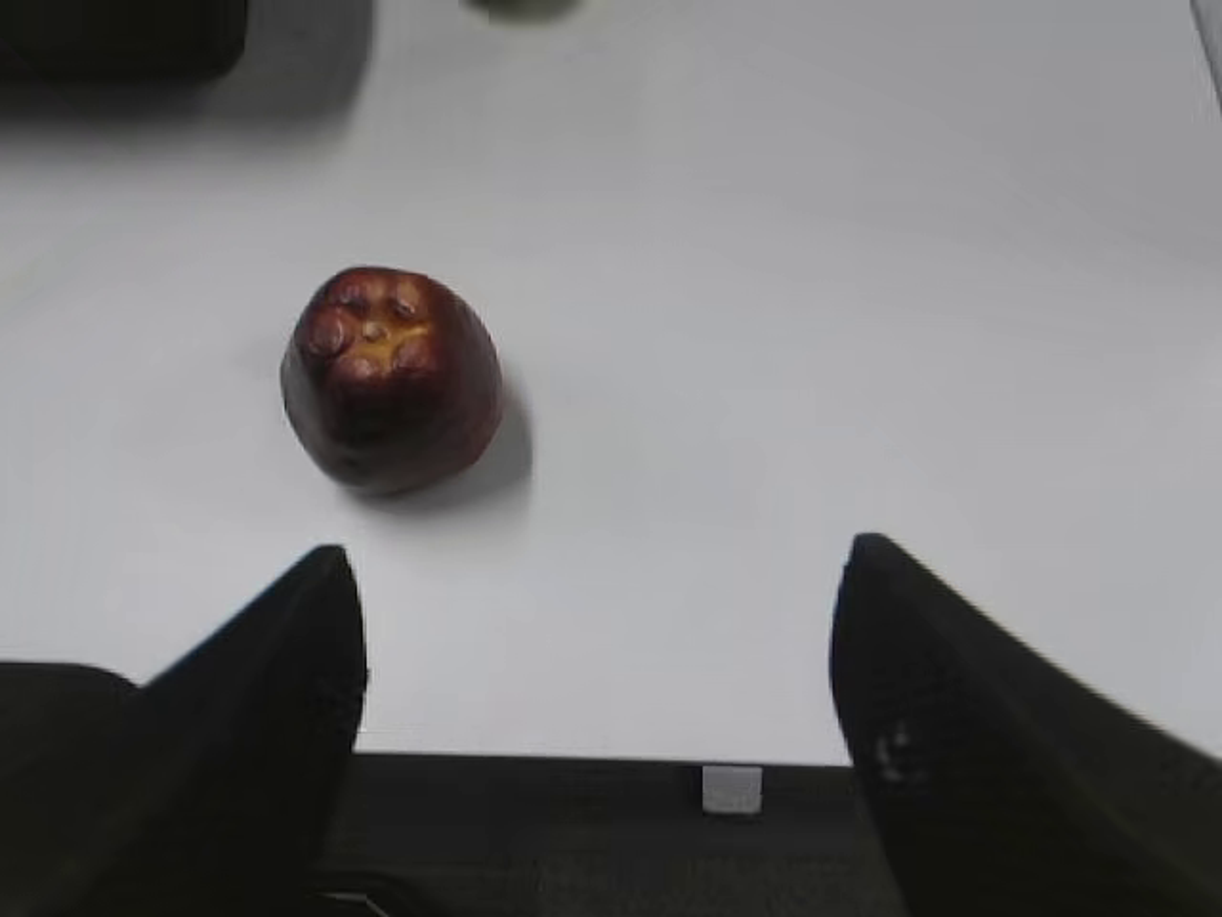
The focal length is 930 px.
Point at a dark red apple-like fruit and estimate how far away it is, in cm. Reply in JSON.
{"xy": [392, 386], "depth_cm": 26.2}
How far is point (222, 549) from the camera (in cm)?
31.6
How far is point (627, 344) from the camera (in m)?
0.350
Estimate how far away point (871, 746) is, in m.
0.108
